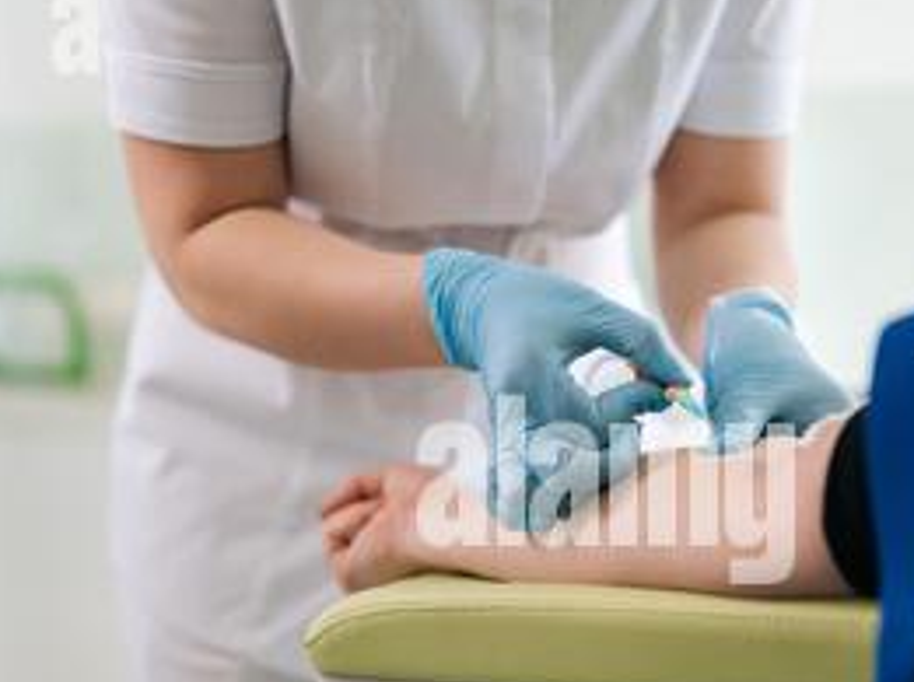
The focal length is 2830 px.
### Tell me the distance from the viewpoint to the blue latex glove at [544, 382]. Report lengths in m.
The blue latex glove at [544, 382] lies at roughly 1.88 metres from the camera.

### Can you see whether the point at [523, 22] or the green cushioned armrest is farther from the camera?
Of the point at [523, 22] and the green cushioned armrest, the camera is farther from the point at [523, 22].

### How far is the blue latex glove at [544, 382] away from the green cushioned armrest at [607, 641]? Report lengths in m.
A string stretched from the blue latex glove at [544, 382] to the green cushioned armrest at [607, 641] would measure 0.24 metres.

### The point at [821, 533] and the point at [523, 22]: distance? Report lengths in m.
Between the point at [821, 533] and the point at [523, 22], the distance is 0.66 metres.

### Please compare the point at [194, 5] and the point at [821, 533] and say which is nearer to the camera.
Of the point at [194, 5] and the point at [821, 533], the lower depth value goes to the point at [821, 533].

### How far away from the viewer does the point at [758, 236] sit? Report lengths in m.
The point at [758, 236] sits 2.42 metres from the camera.

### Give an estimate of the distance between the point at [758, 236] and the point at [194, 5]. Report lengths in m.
A straight line from the point at [758, 236] to the point at [194, 5] would be 0.55 metres long.

